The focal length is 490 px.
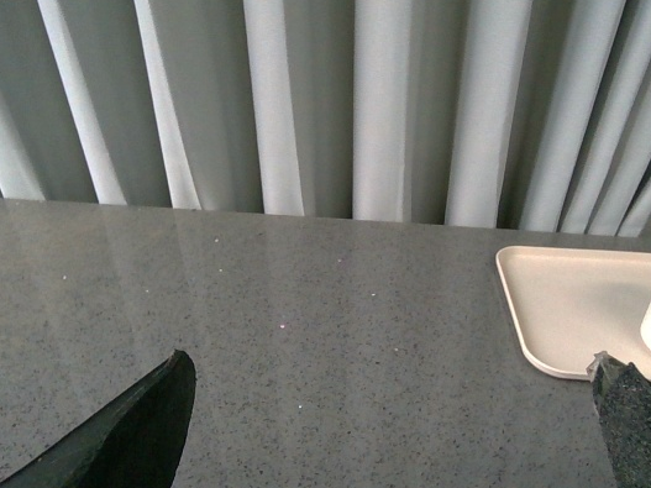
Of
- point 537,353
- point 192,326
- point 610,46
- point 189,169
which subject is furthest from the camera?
point 189,169

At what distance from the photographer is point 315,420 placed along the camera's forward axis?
1.262ft

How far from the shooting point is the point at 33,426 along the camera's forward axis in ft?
1.270

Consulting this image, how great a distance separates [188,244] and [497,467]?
17.94 inches

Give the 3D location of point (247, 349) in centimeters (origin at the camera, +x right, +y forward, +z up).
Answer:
(-7.2, 46.1, -9.9)

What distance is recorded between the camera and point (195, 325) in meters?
0.493

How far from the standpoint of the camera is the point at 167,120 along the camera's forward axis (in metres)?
0.640

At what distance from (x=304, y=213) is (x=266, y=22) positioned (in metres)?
0.251

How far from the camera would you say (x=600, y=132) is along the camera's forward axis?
0.578 meters

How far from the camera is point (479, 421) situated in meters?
0.378

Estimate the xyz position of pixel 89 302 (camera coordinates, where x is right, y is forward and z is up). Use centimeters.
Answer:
(-25.3, 53.5, -6.3)

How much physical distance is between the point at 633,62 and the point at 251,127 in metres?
0.464

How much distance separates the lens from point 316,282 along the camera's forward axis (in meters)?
0.559

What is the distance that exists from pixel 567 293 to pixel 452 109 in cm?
27.0

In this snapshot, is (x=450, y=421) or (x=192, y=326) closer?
(x=450, y=421)

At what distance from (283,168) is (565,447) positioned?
1.528ft

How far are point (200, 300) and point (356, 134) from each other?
0.287 meters

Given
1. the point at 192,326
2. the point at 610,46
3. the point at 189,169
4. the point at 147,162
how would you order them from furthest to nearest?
1. the point at 147,162
2. the point at 189,169
3. the point at 610,46
4. the point at 192,326

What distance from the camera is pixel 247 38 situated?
58.6 centimetres

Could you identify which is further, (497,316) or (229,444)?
(497,316)

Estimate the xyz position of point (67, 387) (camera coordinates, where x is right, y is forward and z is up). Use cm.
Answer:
(-22.1, 42.3, -12.3)

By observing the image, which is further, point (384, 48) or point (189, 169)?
point (189, 169)

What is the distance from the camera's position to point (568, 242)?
636mm
